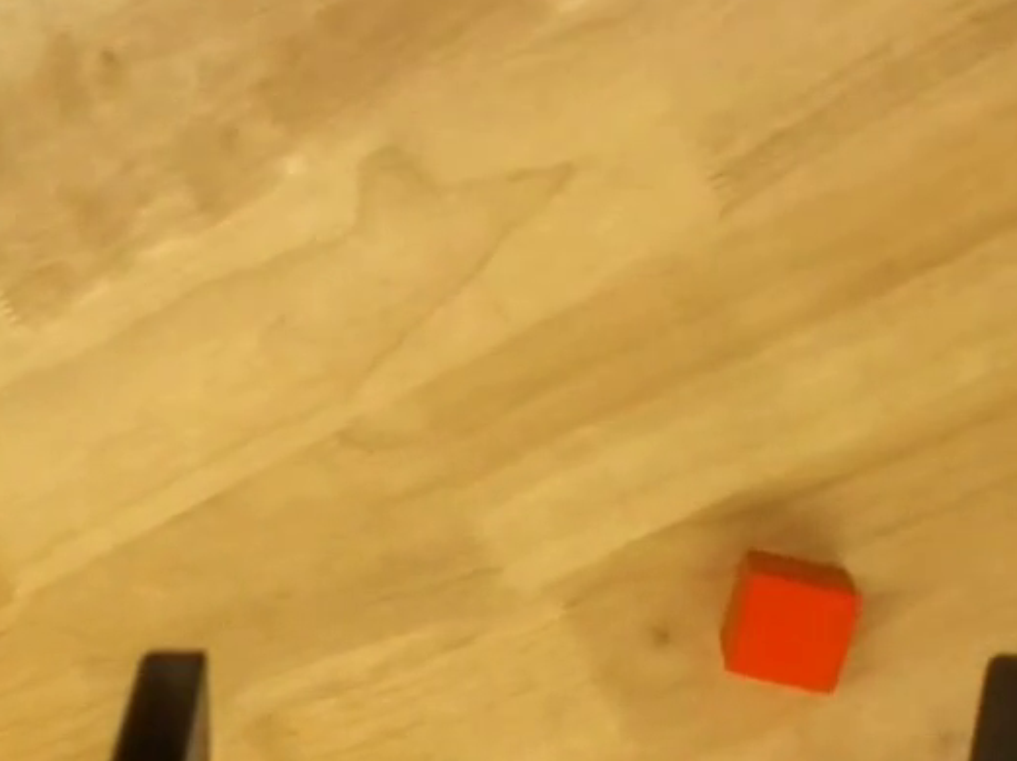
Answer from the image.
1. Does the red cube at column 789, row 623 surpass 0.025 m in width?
Yes.
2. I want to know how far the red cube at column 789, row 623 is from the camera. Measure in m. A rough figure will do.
0.42 m.
